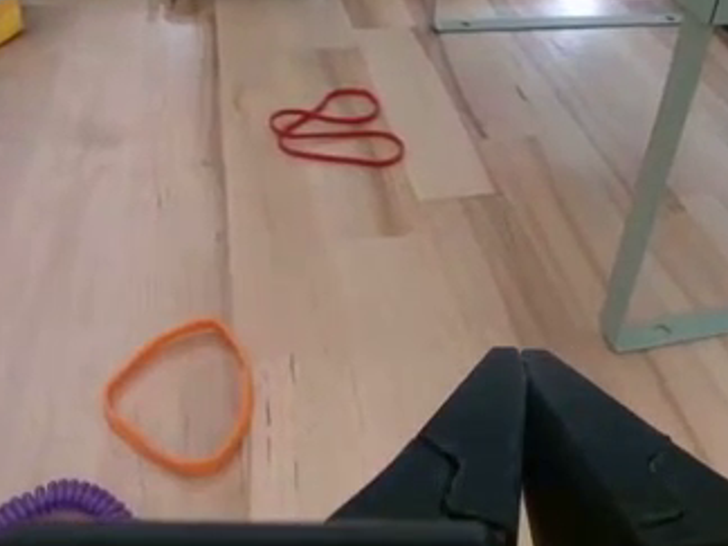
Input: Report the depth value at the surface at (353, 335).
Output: 30.0 cm.
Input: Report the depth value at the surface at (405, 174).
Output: 38.7 cm.
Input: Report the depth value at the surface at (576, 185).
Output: 38.1 cm.
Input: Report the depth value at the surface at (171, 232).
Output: 34.9 cm.
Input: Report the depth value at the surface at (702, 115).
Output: 44.0 cm.
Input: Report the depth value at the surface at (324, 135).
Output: 41.2 cm.
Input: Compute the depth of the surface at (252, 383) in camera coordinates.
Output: 28.3 cm.
